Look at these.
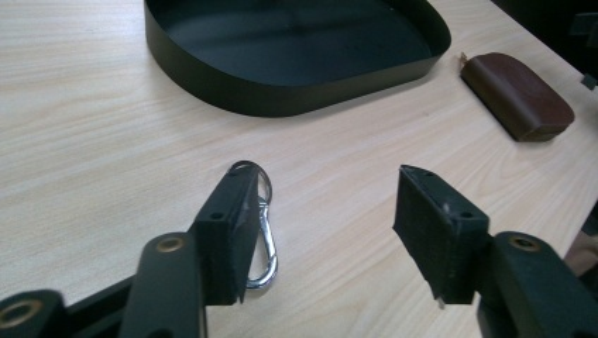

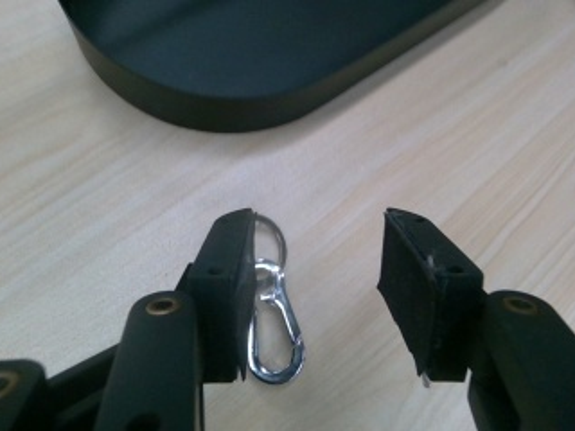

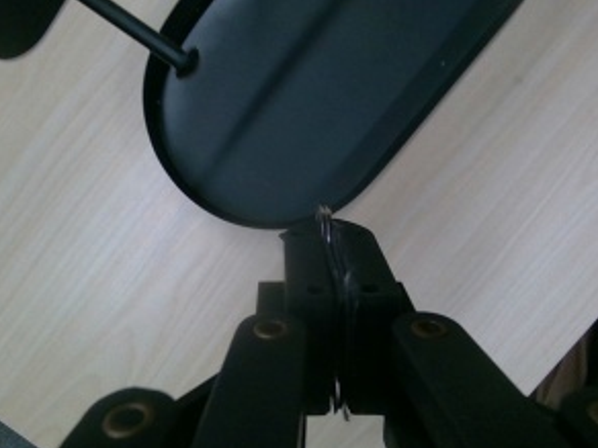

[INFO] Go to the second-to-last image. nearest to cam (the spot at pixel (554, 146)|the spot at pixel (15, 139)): the spot at pixel (15, 139)
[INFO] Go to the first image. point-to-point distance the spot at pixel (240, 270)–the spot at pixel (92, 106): 5.7 inches
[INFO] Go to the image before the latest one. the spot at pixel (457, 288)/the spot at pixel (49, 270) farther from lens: the spot at pixel (49, 270)
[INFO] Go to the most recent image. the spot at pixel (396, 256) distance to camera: 11.9 inches
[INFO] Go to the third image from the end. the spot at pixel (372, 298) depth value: 6.3 inches
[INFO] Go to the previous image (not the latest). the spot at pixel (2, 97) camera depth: 6.6 inches
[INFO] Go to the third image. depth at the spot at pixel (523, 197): 11.8 inches
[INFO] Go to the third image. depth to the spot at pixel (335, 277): 3.6 inches
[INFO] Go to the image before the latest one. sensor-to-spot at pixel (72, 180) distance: 6.4 inches
